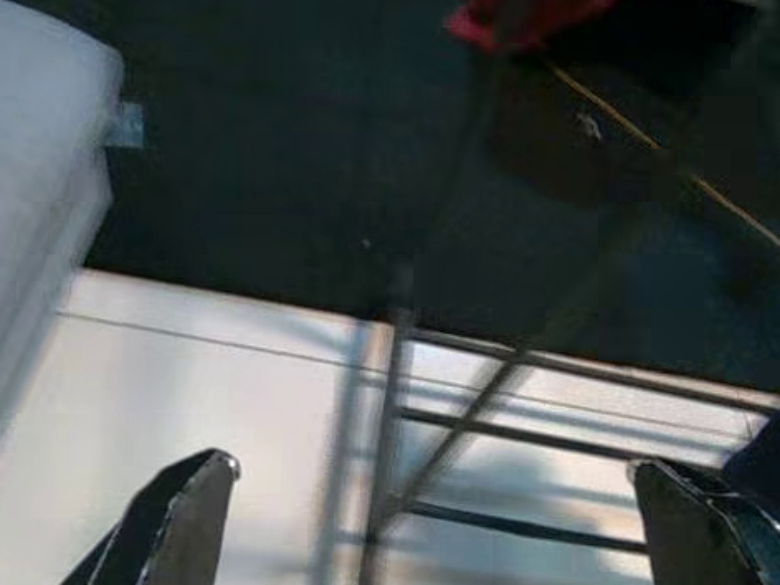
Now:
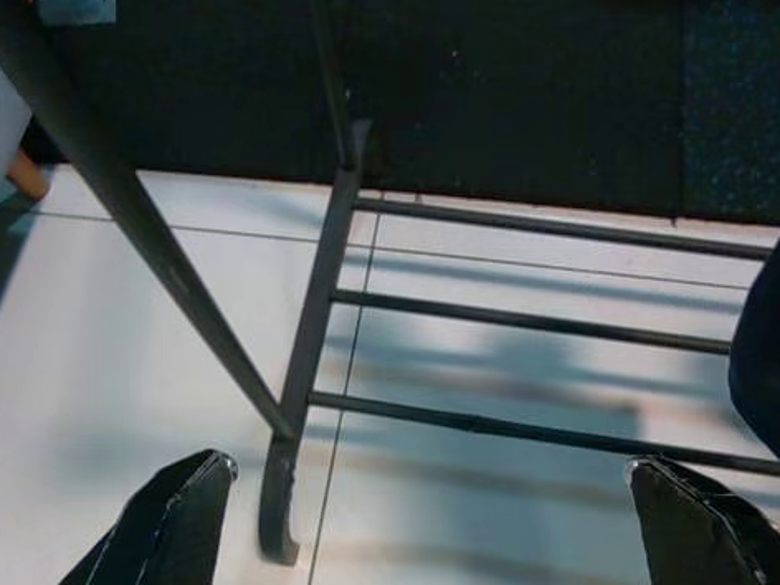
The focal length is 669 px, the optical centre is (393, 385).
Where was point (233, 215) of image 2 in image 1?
[262, 332]
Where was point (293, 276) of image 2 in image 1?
[325, 394]
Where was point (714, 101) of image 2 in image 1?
[642, 285]
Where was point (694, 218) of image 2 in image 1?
[641, 374]
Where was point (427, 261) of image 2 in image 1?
[439, 391]
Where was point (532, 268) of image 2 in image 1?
[526, 404]
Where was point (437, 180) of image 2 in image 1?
[442, 322]
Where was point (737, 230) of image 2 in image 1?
[672, 386]
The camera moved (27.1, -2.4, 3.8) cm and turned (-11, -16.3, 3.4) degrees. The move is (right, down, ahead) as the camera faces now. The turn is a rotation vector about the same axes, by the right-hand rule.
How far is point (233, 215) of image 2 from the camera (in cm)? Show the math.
Match in image 1: (262, 332)
Lens distortion: small
Corrected for the turn = (262, 332) rotated by (11, 16.3, -3.4) degrees = (447, 203)
Parallax in x = 447 - 233 = 214 px
Pixels from centre = 447 - 393 = 54 px
Depth = (focal length * move right - pixels from centre * move ahead) / parallax = (669 * 27.1 - 54 * 3.8) / 214 = (18129.9 - 205.2) / 214 = 17924.7 / 214 = 83.8 cm
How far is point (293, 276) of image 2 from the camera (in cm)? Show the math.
Match in image 1: (325, 394)
Lens distortion: small
Corrected for the turn = (325, 394) rotated by (11, 16.3, -3.4) degrees = (515, 261)
Parallax in x = 515 - 293 = 222 px
Pixels from centre = 515 - 393 = 122 px
Depth = (focal length * move right - pixels from centre * move ahead) / parallax = (669 * 27.1 - 122 * 3.8) / 222 = (18129.9 - 463.6) / 222 = 17666.3 / 222 = 79.6 cm
